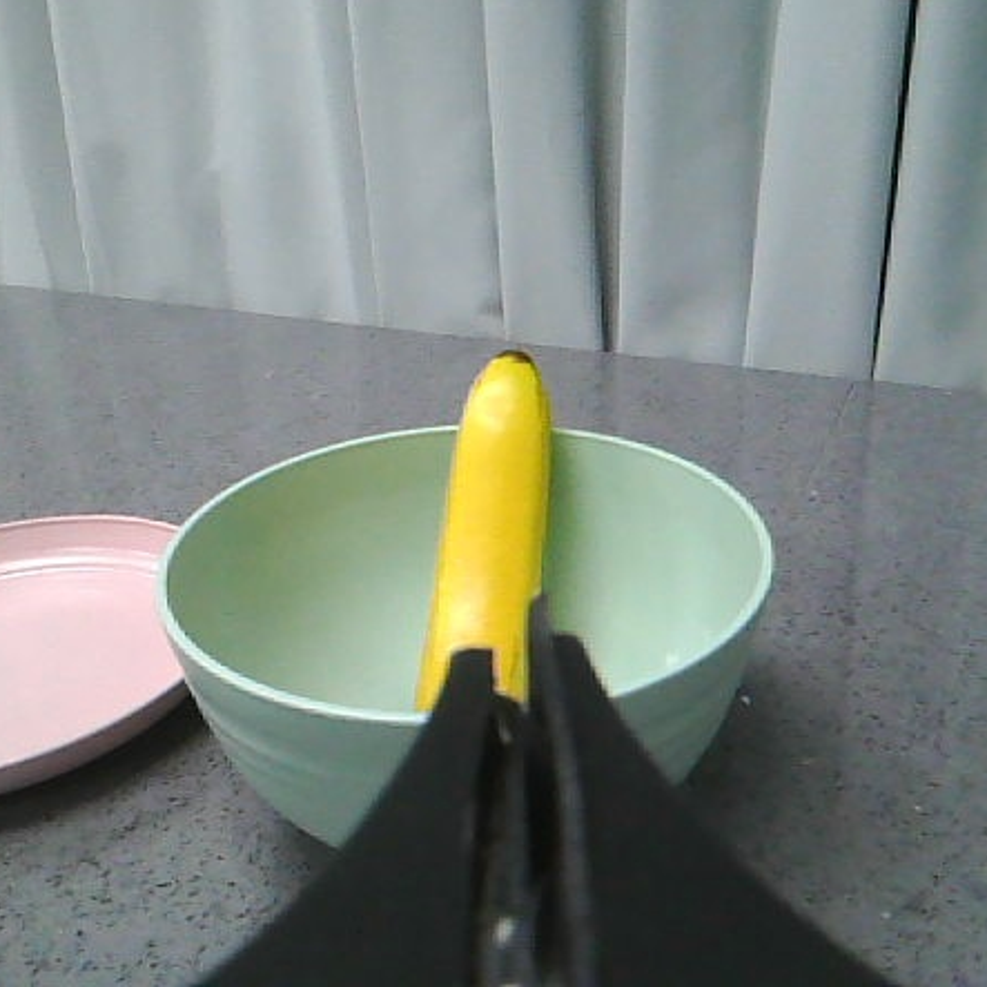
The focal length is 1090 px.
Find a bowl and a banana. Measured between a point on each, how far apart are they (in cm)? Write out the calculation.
Bowl: at (295, 580), depth ≈ 42.6 cm
Banana: at (497, 491), depth ≈ 40.6 cm
Offset in the image plane ≈ 8.6 cm
Depth offset = 42.6 - 40.6 = 2.0 cm
Total distance = sqrt(offset in the image plane^2 + depth offset^2) = sqrt(8.6^2 + 2.0^2) = 8.8 cm
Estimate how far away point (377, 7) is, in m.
0.822
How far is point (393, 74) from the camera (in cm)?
83.7
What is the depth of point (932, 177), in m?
0.711
